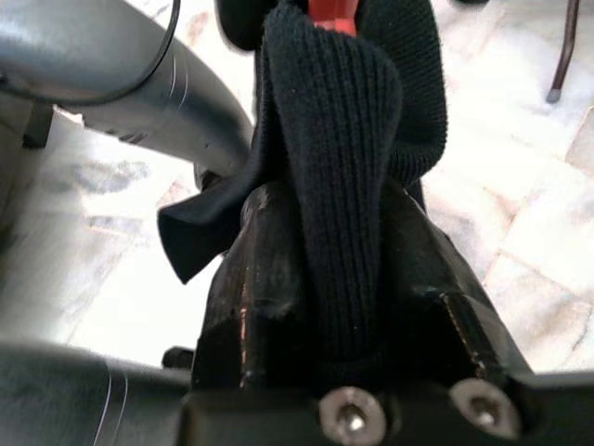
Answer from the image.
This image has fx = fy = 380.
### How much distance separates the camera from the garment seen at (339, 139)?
Its depth is about 6.0 centimeters.

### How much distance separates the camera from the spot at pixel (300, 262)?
Its depth is about 6.3 centimeters.

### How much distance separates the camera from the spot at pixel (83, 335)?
Its depth is about 85.4 centimeters.

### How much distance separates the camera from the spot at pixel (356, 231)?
Its depth is about 6.0 centimeters.

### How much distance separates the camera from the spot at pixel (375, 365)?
Its depth is about 6.2 centimeters.

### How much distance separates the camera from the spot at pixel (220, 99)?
Its depth is about 34.2 centimeters.

